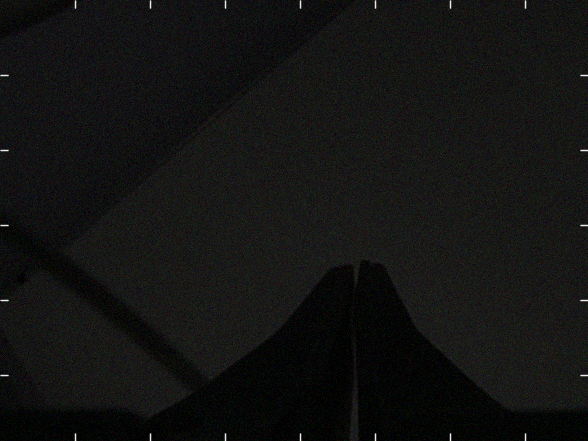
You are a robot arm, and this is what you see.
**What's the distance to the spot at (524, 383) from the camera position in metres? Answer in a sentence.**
I'd say 0.411 m.

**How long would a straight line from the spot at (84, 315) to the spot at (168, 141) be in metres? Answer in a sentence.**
It comes to 0.242 m.

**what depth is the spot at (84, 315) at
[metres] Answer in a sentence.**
Its depth is about 0.647 m.

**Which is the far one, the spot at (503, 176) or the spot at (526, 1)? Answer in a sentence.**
The spot at (526, 1) is deeper.

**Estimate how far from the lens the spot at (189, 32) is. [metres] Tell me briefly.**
Close to 0.790 m.

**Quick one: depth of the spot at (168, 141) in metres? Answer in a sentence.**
I'd say 0.820 m.

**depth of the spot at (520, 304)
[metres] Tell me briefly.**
0.448 m, roughly.

